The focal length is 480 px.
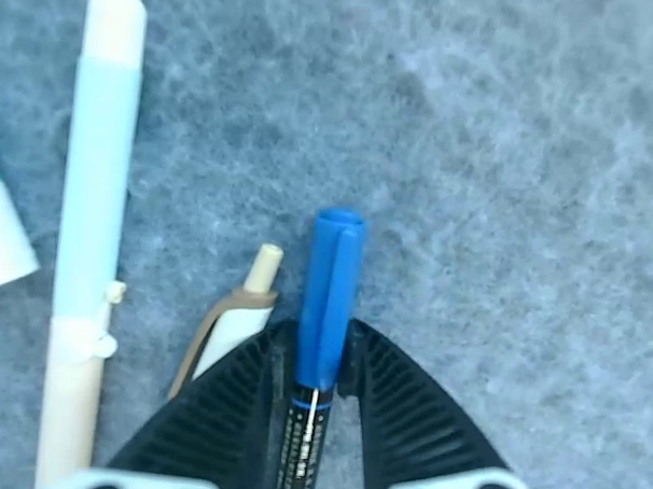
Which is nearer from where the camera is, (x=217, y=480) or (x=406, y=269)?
(x=217, y=480)

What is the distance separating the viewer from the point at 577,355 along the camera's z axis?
0.12 m

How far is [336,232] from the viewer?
10.2 centimetres

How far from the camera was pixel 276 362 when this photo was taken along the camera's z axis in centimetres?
10.6

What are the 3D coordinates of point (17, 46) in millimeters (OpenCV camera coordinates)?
(-69, -44, 111)

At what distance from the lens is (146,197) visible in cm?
11.6

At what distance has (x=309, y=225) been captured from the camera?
0.12 meters

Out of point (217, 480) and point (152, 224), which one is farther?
point (152, 224)

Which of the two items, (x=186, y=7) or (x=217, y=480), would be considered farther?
(x=186, y=7)

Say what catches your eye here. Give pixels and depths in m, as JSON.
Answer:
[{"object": "blue pen", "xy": [331, 276], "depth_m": 0.104}, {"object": "beige pen", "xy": [245, 308], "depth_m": 0.116}]

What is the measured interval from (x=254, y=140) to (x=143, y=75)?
2.8cm

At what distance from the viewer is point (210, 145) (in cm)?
11.3

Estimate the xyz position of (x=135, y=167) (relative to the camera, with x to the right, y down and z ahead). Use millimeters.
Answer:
(-44, -18, 114)

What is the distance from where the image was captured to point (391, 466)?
0.265 ft

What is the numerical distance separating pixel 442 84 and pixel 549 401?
0.272 feet

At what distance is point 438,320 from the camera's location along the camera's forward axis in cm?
11.9

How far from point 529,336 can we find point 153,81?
107mm

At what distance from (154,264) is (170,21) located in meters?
0.06
